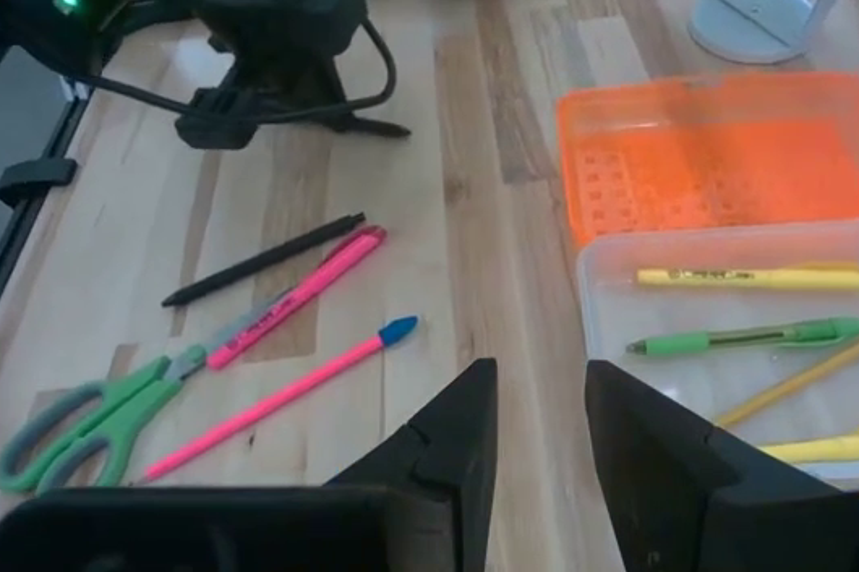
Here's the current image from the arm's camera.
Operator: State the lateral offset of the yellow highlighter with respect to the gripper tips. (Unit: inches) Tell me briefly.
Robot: Looks like 5.7 inches right.
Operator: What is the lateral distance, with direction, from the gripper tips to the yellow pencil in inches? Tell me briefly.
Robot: About 6.8 inches right.
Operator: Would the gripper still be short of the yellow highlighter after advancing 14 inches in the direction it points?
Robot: no
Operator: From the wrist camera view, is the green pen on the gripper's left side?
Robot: no
